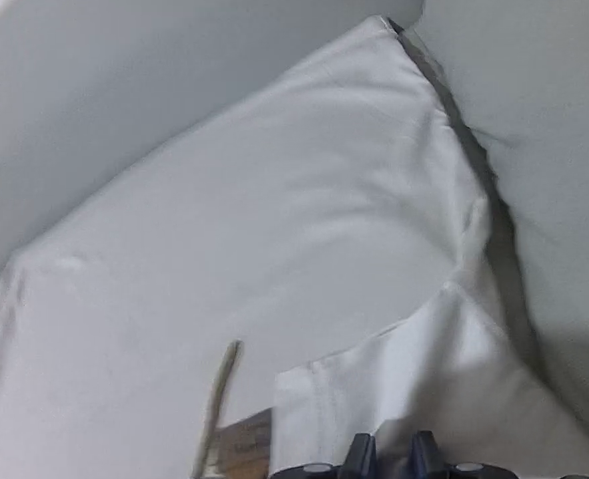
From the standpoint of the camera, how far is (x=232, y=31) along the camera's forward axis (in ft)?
1.44

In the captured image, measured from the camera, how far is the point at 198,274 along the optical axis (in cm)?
30.0

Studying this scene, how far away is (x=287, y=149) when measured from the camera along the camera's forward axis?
0.34 m

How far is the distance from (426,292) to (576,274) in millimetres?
62

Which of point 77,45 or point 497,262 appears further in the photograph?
point 77,45

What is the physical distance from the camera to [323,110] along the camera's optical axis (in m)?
0.36

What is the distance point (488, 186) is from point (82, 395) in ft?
0.88

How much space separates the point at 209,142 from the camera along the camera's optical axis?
432mm

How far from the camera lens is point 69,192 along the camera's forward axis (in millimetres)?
546

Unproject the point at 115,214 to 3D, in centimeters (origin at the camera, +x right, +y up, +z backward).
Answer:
(-16.7, 2.9, -44.9)

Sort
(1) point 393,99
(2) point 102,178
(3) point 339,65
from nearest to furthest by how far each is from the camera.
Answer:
(1) point 393,99, (3) point 339,65, (2) point 102,178

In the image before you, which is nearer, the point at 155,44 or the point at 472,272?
the point at 472,272

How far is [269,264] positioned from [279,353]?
0.205 ft

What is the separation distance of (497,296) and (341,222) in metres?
0.10

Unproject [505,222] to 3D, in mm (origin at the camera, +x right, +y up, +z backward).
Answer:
(92, 10, -208)

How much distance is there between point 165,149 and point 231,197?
6.96 inches

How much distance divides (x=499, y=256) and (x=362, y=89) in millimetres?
196

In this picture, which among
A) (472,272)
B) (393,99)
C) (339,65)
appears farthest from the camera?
(339,65)

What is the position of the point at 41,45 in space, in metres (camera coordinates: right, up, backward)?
(-0.280, 0.219, -0.467)

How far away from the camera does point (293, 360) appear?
21.1 cm

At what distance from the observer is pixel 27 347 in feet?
1.28

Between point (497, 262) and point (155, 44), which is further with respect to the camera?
point (155, 44)

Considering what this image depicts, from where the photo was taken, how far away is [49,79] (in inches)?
19.10
